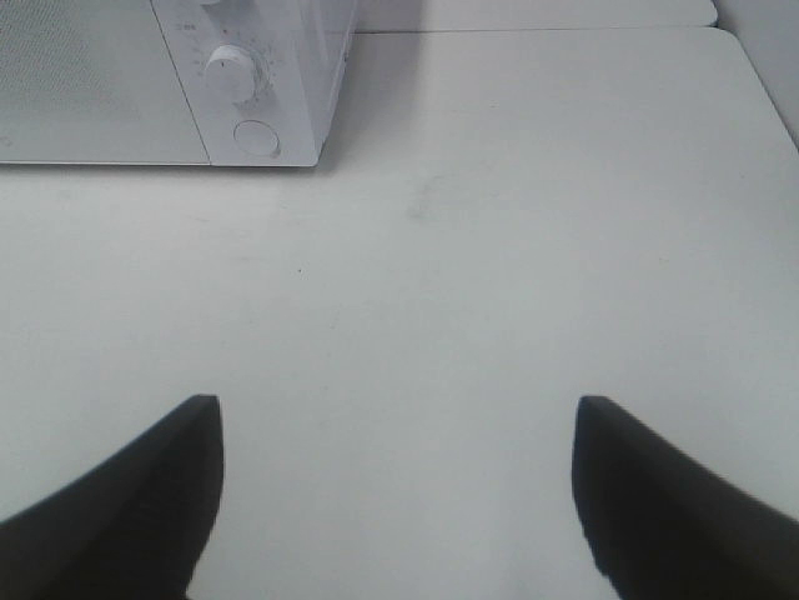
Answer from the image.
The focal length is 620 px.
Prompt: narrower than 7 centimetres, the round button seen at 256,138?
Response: yes

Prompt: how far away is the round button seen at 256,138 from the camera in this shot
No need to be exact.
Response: Seen from the camera, the round button seen at 256,138 lies at a depth of 50 centimetres.

